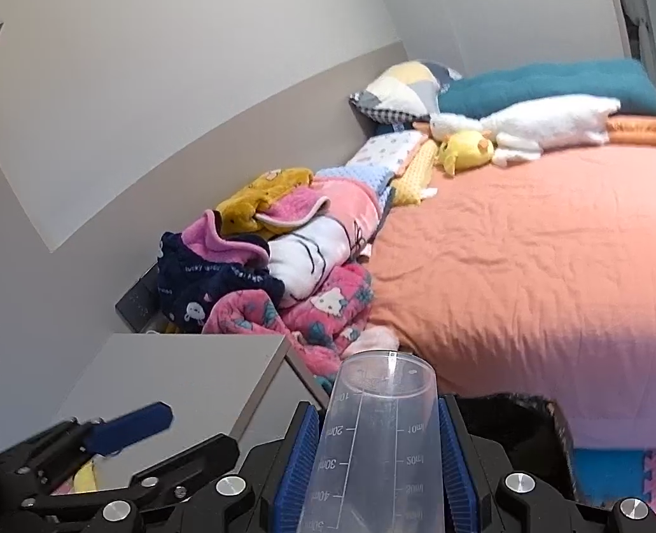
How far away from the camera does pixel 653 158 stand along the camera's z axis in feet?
2.988

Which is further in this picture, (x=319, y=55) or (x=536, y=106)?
(x=319, y=55)

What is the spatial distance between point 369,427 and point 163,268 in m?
0.752

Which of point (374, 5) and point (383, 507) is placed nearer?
point (383, 507)

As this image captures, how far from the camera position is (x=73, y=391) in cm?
62.0

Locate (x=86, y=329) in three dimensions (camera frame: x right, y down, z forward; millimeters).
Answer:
(-502, 112, 689)

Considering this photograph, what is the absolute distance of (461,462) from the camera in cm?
8.0

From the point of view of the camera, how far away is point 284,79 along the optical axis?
1322 millimetres

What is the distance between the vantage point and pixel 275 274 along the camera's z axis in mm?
789

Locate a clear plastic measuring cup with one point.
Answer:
(376,446)

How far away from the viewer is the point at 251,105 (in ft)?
3.841

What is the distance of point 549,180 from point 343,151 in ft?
2.835

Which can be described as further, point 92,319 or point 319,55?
point 319,55

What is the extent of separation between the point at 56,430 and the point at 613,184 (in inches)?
49.95

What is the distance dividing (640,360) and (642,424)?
190 mm

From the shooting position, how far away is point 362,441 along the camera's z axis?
10.5cm

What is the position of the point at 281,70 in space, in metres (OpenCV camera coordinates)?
(-0.187, -0.726, 1.312)

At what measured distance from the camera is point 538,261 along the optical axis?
80.0cm
